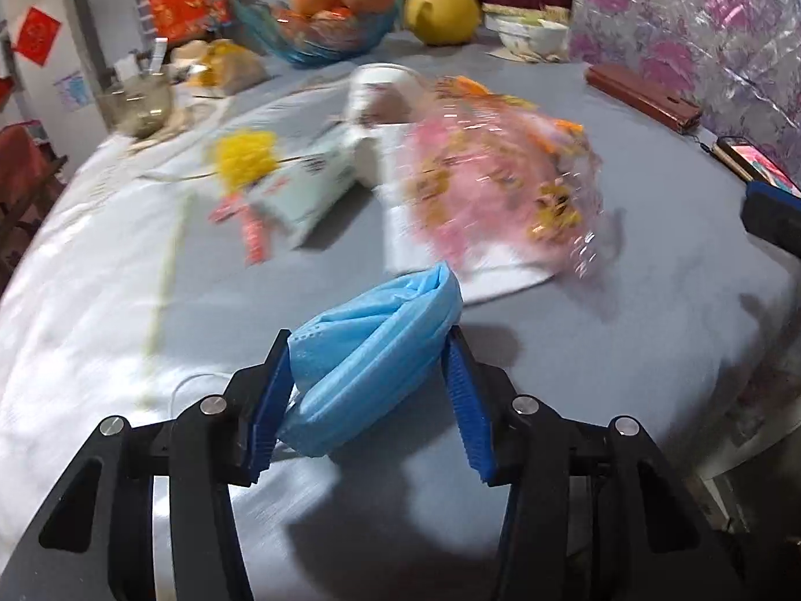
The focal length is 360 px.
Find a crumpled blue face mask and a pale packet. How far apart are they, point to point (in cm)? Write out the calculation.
Crumpled blue face mask: pixel (370, 368), depth ≈ 9.5 cm
Pale packet: pixel (306, 188), depth ≈ 18.5 cm
Difference in the image plane ≈ 7.3 cm
Depth difference = 18.5 - 9.5 = 9.0 cm
Total distance = √(difference in the image plane² + depth difference²) = √(7.3² + 9.0²) = 11.6 cm
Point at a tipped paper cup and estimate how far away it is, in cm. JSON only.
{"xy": [381, 96], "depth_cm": 21.1}
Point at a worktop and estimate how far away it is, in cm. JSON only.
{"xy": [630, 252], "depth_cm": 15.7}
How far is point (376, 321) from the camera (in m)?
0.11
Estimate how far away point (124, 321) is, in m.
0.16
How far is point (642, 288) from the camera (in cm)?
13.8
